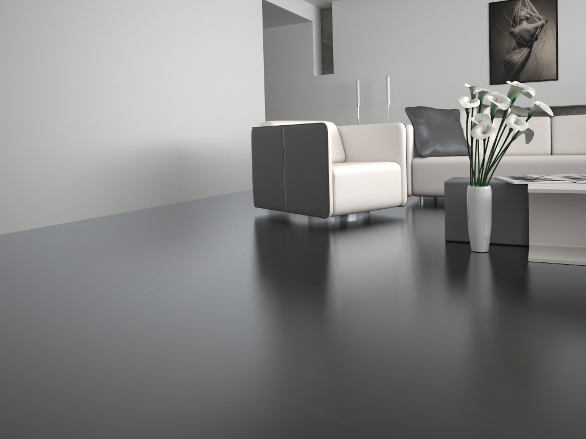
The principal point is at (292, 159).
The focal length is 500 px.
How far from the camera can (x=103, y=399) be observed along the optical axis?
1.09 meters

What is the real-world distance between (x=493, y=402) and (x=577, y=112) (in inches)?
232

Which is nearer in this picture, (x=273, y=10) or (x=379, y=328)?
(x=379, y=328)

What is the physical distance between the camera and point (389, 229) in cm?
303

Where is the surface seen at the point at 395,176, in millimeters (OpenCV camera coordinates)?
(716, 121, 3531)

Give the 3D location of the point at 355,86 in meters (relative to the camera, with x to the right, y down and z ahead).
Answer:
(0.86, -1.02, 7.01)

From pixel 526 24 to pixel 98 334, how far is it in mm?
5986

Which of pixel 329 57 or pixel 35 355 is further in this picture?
pixel 329 57

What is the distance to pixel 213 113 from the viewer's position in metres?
5.18

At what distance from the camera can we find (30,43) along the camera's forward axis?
339cm

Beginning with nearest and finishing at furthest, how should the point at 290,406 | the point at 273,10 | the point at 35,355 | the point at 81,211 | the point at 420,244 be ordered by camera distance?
1. the point at 290,406
2. the point at 35,355
3. the point at 420,244
4. the point at 81,211
5. the point at 273,10

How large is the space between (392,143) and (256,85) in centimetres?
266

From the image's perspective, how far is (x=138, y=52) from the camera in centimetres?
426

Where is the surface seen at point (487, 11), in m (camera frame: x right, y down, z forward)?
(2.38, -1.81, 6.17)

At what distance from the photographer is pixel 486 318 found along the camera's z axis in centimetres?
151

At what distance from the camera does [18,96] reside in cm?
332

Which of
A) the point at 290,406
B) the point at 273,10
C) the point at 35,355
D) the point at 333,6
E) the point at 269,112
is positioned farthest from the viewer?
the point at 269,112

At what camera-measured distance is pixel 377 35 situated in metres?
6.83

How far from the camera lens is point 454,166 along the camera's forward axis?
4.05m

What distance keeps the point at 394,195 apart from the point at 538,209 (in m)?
1.21

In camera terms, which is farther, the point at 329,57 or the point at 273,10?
the point at 329,57

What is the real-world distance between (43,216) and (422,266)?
2.63 metres

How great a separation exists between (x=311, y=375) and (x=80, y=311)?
90 cm
